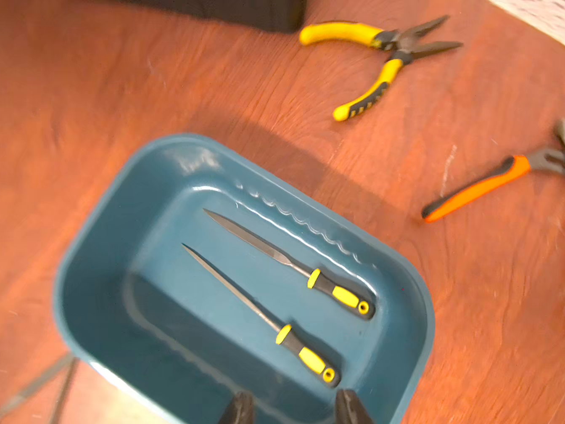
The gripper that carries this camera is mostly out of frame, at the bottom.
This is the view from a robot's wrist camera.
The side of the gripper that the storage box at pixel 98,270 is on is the left.
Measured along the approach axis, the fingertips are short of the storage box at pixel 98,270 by 0.125 metres.
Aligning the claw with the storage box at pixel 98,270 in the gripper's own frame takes 0.157 metres left and 0.024 metres down.
